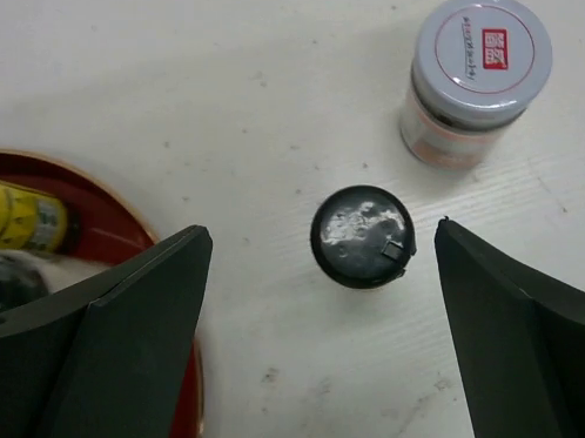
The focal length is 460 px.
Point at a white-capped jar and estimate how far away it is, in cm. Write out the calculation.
Pixel: (482, 61)
Endpoints: (413, 68), (536, 95)
Apparent size = sqrt((536 - 413)^2 + (95 - 68)^2) = 126 px
Real size: about 5.6 cm
Distance from the camera = focal length * real size / apparent size = 460 * 5.6 / 126 = 20.4 cm
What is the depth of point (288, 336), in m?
0.271
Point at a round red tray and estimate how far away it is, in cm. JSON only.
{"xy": [116, 234], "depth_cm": 28.8}
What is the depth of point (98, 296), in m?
0.088
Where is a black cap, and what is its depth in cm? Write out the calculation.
Pixel: (362, 226)
Endpoints: (339, 191), (385, 283)
Apparent size = sqrt((385 - 339)^2 + (283 - 191)^2) = 103 px
Real size: about 4.0 cm
Distance from the camera = focal length * real size / apparent size = 460 * 4.0 / 103 = 17.9 cm
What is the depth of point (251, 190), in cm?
29.6
